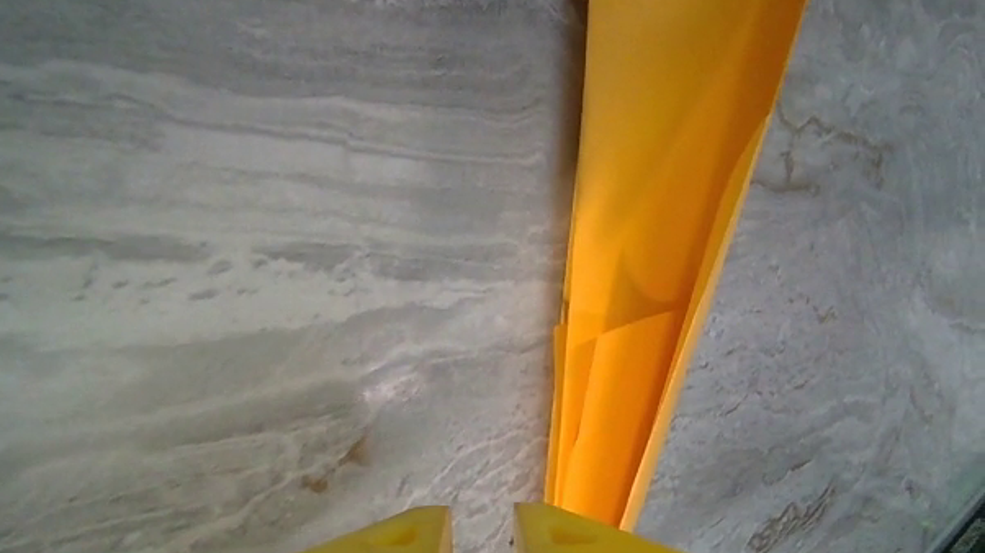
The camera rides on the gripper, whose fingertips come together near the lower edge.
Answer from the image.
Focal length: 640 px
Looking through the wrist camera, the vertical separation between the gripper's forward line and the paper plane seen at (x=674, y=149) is 4 centimeters up.
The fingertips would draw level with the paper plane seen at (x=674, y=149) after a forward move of 6 centimeters.
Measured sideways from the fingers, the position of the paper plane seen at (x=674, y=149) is 4 centimeters to the right.
